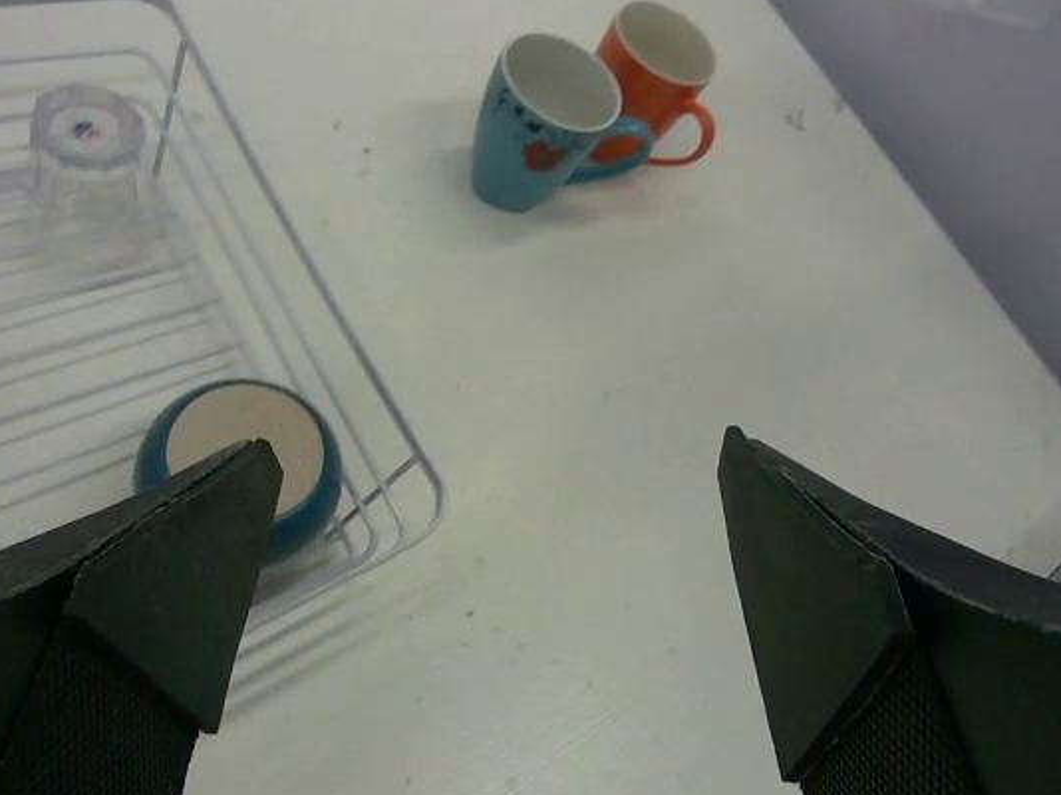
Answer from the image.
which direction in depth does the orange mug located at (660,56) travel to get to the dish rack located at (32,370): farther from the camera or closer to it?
closer
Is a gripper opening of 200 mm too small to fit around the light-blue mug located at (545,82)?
no
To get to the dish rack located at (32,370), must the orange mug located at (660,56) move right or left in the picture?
left
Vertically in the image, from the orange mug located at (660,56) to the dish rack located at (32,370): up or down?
down
